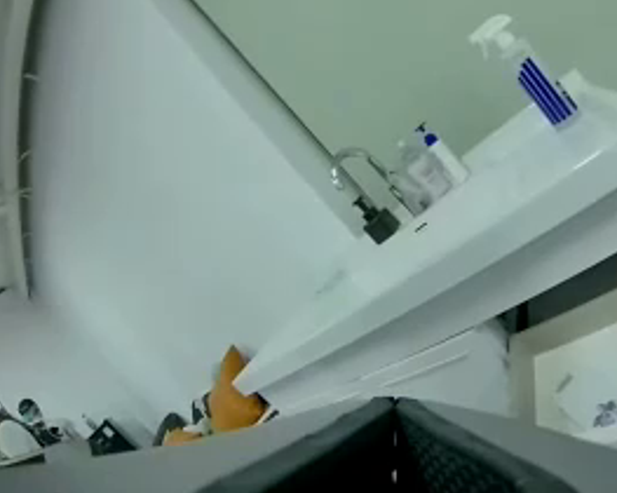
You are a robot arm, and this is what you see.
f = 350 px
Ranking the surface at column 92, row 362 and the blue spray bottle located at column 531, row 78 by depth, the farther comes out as the surface at column 92, row 362.
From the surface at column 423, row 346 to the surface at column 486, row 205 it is 26.9 cm.
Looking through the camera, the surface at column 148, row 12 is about 117.1 cm away.
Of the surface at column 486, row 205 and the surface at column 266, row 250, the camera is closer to the surface at column 486, row 205.
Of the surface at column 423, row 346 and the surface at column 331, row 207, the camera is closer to the surface at column 423, row 346.
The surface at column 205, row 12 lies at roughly 124.6 cm from the camera.
